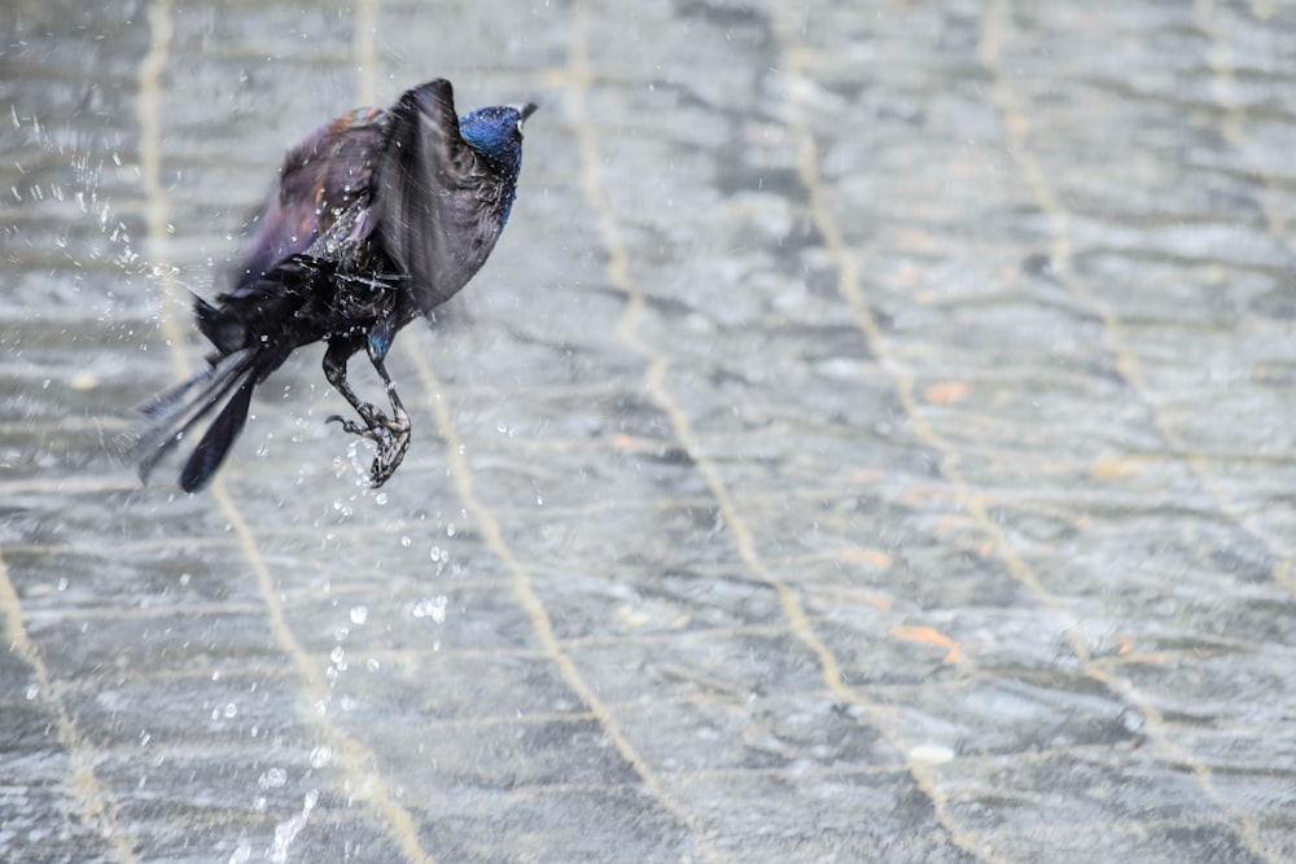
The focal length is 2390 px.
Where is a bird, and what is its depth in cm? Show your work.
Location: (349, 264)
Edge pixels: (147, 482), (493, 105)
Size in the image = sqrt((493 - 147)^2 + (482 - 105)^2) = 512 px
True size ≈ 26.0 cm
Distance = focal length * true size / size in the image = 2390 * 26.0 / 512 = 121.4 cm
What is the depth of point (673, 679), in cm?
162.4
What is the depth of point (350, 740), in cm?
156.4
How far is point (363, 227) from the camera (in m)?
1.217
